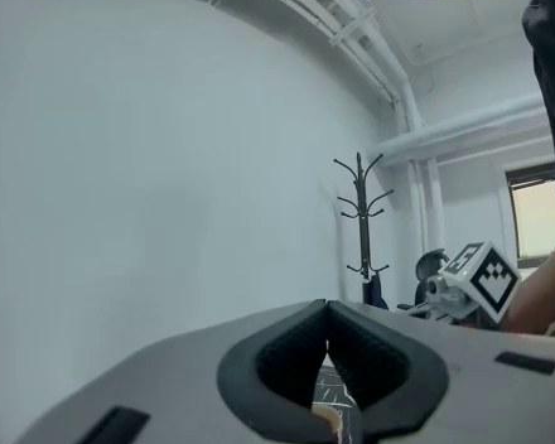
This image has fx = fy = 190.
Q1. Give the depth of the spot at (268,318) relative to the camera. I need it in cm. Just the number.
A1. 8.7

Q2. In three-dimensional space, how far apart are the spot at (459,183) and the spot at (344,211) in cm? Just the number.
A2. 118.3

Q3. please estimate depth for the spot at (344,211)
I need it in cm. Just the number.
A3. 126.1

